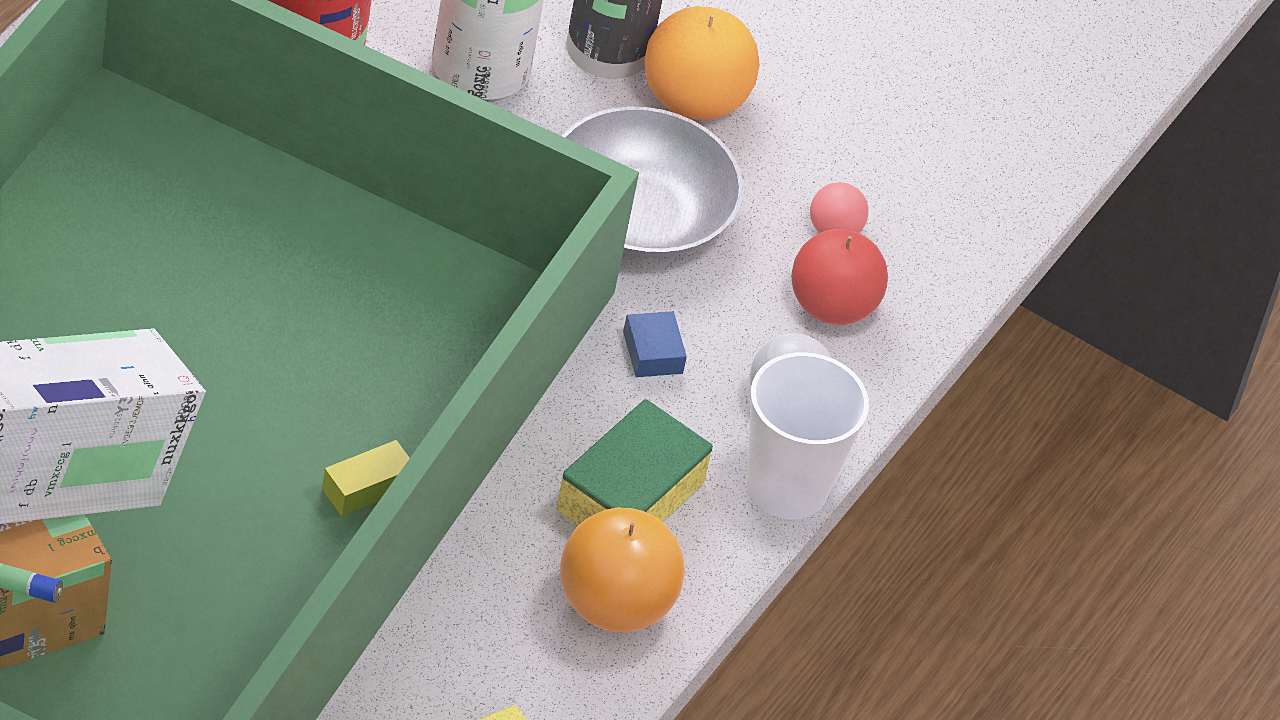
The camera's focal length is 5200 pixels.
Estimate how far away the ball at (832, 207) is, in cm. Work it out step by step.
True size ≈ 3.8 cm
Endpoints: (810, 207), (867, 207)
Size in pixels = 867 - 810 = 57 px
Depth = focal length * true size / size in pixels = 5200 * 3.8 / 57 = 346.7 cm
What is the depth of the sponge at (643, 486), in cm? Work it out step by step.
True size ≈ 6.6 cm
Endpoints: (599, 439), (668, 514)
Size in pixels = sqrt((668 - 599)^2 + (514 - 439)^2) = 102 px
Depth = focal length * true size / size in pixels = 5200 * 6.6 / 102 = 336.5 cm
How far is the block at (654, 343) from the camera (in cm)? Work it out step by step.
True size ≈ 4.3 cm
Endpoints: (652, 313), (657, 375)
Size in pixels = sqrt((657 - 652)^2 + (375 - 313)^2) = 62 px
Depth = focal length * true size / size in pixels = 5200 * 4.3 / 62 = 360.6 cm
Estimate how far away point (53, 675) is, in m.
3.196
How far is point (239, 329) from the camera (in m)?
3.398
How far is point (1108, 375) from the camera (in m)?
4.473
